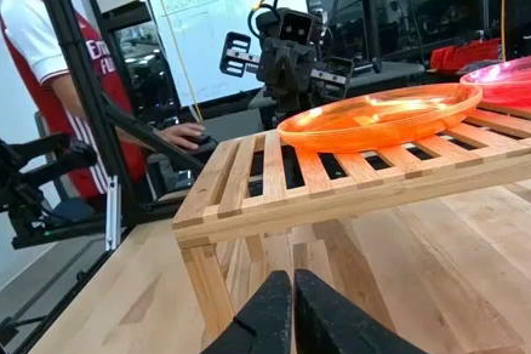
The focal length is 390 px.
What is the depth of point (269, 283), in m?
0.10
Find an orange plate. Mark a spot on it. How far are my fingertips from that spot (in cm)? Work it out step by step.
Where the fingertips would meet: at (292, 284), depth ~ 10.9 cm
Orange plate: at (380, 109), depth ~ 36.6 cm
Ahead = object depth - fingertip depth = 36.6 - 10.9 = 25.7 cm
Right of the fingertips ~ 10.7 cm
Down from the fingertips ~ -11.9 cm
Total distance = sqrt(ahead**2 + right**2 + down**2) = sqrt(25.7**2 + 10.7**2 + (-11.9)**2) = 30.3 cm
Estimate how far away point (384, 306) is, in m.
0.38
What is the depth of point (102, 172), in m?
0.79
